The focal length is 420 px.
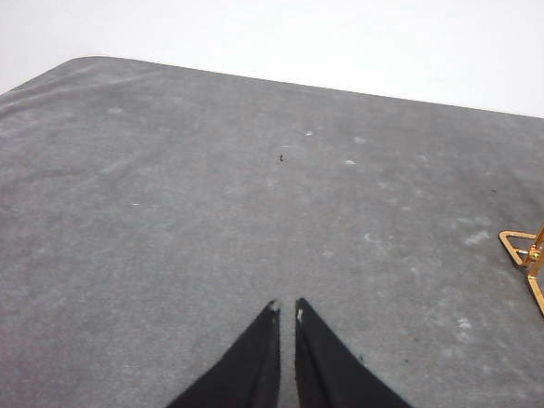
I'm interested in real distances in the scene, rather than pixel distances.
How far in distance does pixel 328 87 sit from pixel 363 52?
0.076 metres

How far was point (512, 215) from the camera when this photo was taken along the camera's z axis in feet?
1.363

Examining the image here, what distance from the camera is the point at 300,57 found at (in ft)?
2.250

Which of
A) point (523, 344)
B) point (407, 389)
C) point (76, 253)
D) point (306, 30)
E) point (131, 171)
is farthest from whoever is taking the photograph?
point (306, 30)

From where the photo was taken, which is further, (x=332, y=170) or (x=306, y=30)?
(x=306, y=30)

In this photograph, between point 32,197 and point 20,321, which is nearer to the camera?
point 20,321

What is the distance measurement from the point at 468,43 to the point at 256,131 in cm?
38.1

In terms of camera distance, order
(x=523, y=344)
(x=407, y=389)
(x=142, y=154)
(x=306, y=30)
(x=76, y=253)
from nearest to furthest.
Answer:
(x=407, y=389)
(x=523, y=344)
(x=76, y=253)
(x=142, y=154)
(x=306, y=30)

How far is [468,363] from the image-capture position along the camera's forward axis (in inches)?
10.14

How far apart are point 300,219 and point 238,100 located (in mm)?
296

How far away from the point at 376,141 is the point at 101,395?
0.428m

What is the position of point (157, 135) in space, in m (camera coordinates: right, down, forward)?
(-0.127, -0.077, 0.482)

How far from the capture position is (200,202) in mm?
377

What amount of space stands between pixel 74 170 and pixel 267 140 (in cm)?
21.0

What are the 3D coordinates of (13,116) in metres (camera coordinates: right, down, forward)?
(-0.284, -0.096, 0.481)

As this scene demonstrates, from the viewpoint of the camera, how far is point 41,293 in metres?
0.272

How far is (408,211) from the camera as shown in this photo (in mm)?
402

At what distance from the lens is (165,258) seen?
12.27 inches

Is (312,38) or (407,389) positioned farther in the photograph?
(312,38)

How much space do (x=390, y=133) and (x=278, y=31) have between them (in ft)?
0.828

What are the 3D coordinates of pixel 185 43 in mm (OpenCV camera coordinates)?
(-137, -257, 691)

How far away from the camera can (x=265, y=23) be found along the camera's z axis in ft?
2.178

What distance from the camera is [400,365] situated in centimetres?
25.1
